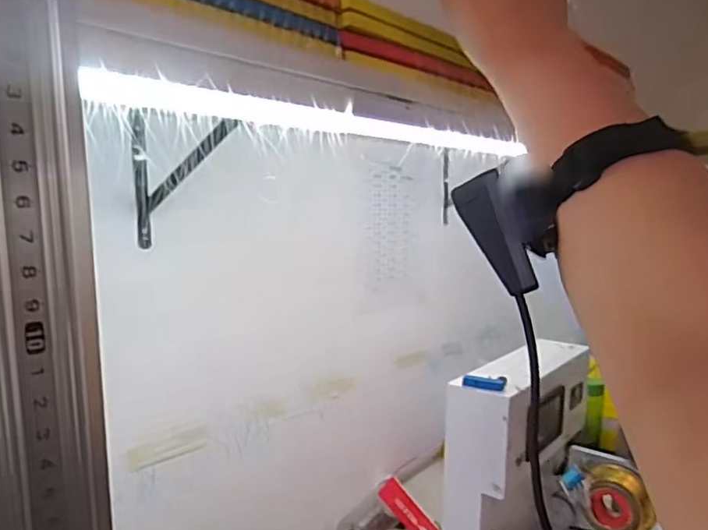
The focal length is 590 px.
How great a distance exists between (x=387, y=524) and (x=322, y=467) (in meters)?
0.158

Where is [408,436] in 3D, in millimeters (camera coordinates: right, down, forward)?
(110, 343, 1150)

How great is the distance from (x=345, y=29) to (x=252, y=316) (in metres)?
0.651

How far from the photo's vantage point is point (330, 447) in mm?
1096

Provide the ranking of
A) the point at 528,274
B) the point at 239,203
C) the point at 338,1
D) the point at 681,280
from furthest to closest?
1. the point at 239,203
2. the point at 338,1
3. the point at 528,274
4. the point at 681,280

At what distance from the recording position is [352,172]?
1.039 m

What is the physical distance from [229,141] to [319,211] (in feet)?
0.658

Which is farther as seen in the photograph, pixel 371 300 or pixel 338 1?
pixel 371 300

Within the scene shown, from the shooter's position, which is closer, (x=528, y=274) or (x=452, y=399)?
(x=528, y=274)

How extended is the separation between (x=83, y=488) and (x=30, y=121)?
4.56 inches

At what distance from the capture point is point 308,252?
1.085 metres

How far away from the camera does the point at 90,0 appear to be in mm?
340

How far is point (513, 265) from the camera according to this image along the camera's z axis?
0.319 m

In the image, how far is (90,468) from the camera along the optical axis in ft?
0.641

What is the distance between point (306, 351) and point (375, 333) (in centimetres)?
13.9

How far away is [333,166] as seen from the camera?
102.7 centimetres

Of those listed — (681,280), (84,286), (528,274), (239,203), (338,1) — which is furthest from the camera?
(239,203)

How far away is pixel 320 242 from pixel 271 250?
9.0cm

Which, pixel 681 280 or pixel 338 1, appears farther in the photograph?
pixel 338 1

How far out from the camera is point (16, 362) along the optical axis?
176mm

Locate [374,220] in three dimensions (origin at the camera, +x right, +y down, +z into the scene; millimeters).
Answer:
(39, -80, 1086)

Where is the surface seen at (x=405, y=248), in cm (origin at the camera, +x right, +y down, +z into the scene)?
(9.7, -3.1, 110.3)

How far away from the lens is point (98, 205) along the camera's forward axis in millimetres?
845
